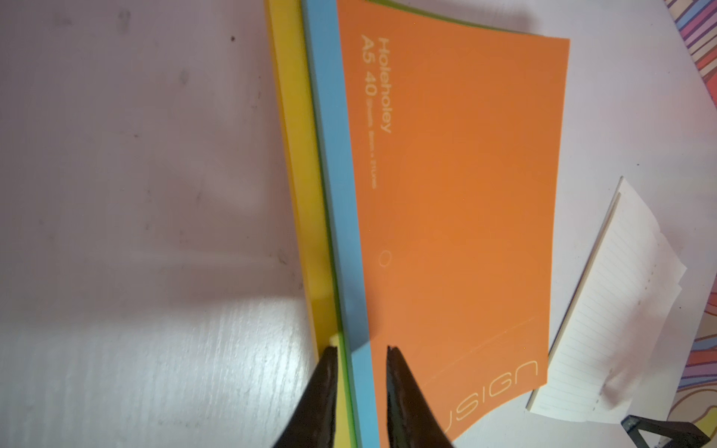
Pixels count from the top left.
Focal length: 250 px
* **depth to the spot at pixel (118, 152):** 7.8 centimeters.
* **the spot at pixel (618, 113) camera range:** 21.6 centimeters.
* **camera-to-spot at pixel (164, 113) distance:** 8.1 centimeters.
